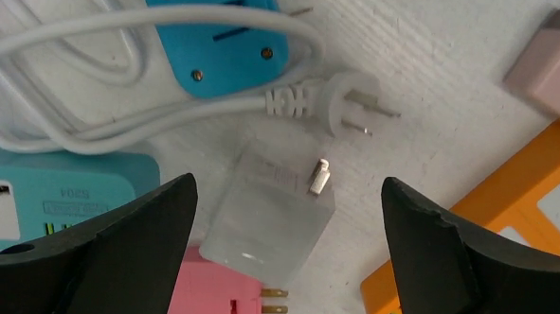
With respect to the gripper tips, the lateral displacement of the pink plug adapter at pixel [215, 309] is 46 mm to the left.
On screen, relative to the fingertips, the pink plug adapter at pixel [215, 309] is lower.
